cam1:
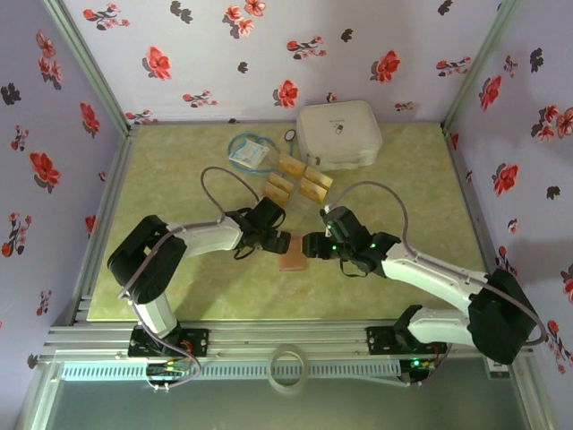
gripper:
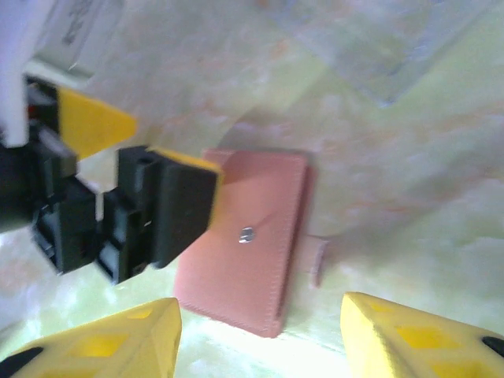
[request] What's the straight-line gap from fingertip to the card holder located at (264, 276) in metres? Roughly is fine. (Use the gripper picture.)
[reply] 0.09 metres
